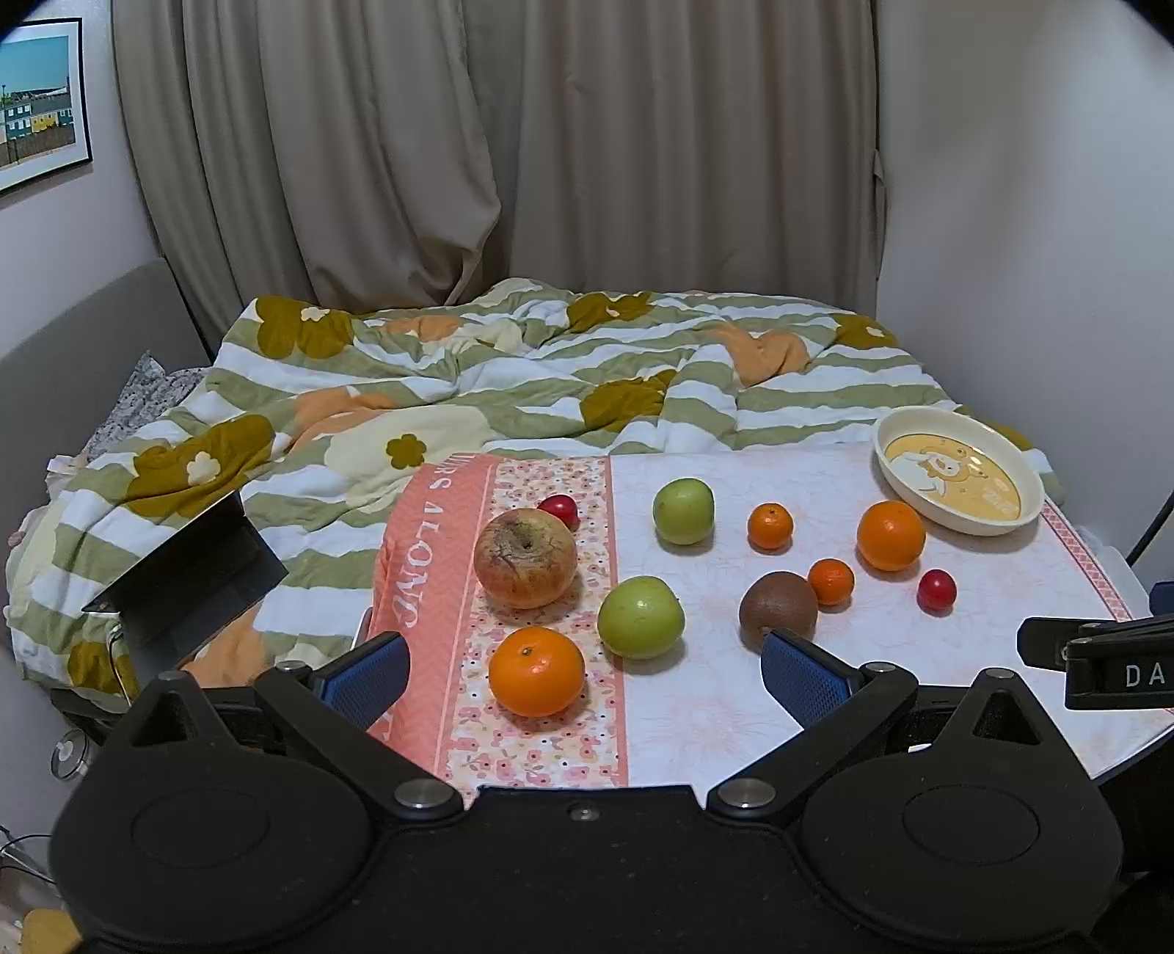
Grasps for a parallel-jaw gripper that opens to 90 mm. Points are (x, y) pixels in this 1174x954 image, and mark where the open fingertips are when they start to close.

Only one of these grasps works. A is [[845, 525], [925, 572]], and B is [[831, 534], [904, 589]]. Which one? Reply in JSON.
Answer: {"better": "A", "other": "slips"}

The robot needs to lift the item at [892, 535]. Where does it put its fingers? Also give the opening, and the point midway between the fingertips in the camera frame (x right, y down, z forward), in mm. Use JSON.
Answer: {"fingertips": [[841, 529], [931, 562]], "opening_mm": 83, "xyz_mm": [242, 28, 398]}

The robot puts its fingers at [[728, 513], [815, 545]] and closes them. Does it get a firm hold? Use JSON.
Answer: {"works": true}

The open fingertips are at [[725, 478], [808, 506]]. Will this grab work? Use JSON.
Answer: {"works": false, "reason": "misses"}

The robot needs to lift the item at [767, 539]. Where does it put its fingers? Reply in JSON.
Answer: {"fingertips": [[728, 519], [810, 548]]}

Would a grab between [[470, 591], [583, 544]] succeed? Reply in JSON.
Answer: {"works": true}

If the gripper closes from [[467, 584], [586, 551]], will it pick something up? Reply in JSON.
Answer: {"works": true}

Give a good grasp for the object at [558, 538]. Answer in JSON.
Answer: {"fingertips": [[467, 581], [584, 547]]}

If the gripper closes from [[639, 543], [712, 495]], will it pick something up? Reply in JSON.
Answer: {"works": true}

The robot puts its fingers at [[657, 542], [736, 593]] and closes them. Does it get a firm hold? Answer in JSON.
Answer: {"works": false, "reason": "misses"}

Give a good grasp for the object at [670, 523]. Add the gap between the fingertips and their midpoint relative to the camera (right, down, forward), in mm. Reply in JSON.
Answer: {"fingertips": [[649, 500], [723, 544]], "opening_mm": 77, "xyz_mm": [77, 8, 434]}

